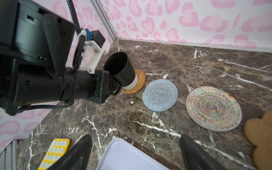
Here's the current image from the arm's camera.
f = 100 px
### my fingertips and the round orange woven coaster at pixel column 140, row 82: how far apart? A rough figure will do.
264 mm

